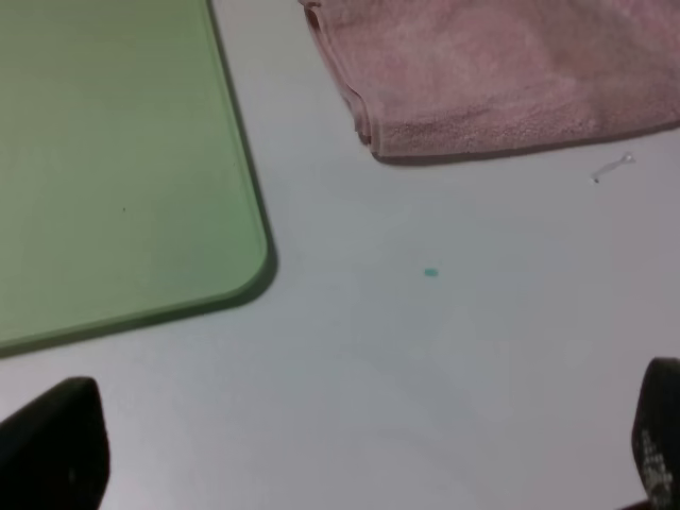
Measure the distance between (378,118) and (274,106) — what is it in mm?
85

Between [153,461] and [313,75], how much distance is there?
303mm

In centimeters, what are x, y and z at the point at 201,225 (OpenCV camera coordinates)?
(-8.9, -1.7, 41.7)

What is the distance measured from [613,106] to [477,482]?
11.31 inches

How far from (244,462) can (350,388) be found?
69 mm

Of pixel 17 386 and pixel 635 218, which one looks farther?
pixel 635 218

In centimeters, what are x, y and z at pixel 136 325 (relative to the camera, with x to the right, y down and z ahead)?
(-11.9, 4.3, 38.0)

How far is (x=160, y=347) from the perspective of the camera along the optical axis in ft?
1.222

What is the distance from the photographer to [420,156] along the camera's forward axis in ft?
1.505

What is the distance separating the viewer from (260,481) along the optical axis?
1.098 ft

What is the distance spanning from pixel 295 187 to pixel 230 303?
9.7cm

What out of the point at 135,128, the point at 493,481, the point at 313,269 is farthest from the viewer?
the point at 135,128

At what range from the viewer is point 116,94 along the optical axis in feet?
1.566

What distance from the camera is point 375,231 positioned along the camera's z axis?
42.3 centimetres

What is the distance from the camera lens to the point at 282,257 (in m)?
0.409

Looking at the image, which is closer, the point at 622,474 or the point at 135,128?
the point at 622,474

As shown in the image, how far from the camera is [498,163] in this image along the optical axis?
1.503 feet

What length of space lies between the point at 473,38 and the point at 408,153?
0.404ft

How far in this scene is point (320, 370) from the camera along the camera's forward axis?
0.369m

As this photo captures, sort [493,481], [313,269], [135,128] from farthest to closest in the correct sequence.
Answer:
[135,128] → [313,269] → [493,481]

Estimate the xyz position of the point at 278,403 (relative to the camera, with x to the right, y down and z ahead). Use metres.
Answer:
(-0.034, 0.083, 0.357)

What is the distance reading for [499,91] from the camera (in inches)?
18.37

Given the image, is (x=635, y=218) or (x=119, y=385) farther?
(x=635, y=218)
